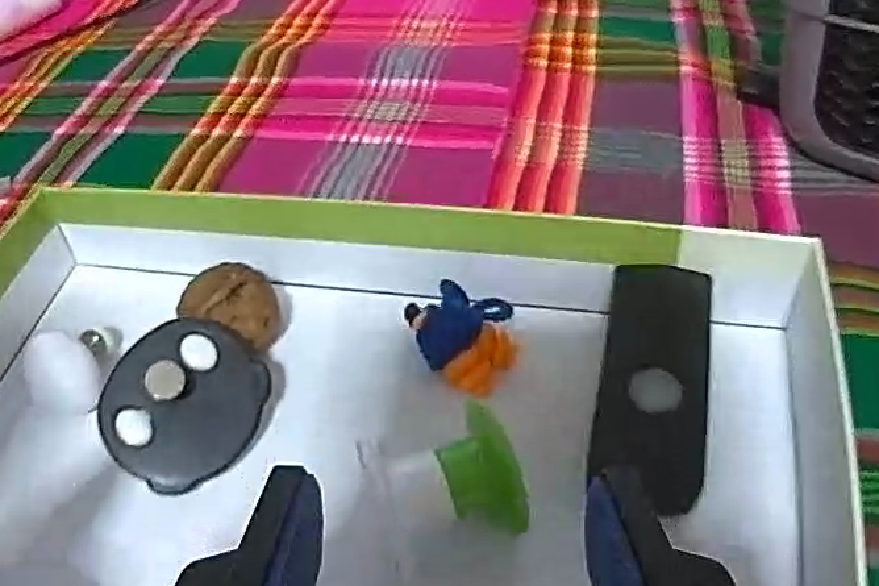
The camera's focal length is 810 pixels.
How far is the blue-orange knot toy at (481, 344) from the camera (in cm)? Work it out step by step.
Physical size ≈ 2.7 cm
Endpoints: (430, 304), (510, 368)
Apparent size = √((510 − 430)² + (368 − 304)²) = 102 px
Distance from the camera = focal length × physical size ÷ apparent size = 810 × 2.7 ÷ 102 = 21.4 cm
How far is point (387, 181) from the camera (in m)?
0.282
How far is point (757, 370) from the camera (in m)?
0.210
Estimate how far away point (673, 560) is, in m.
0.094
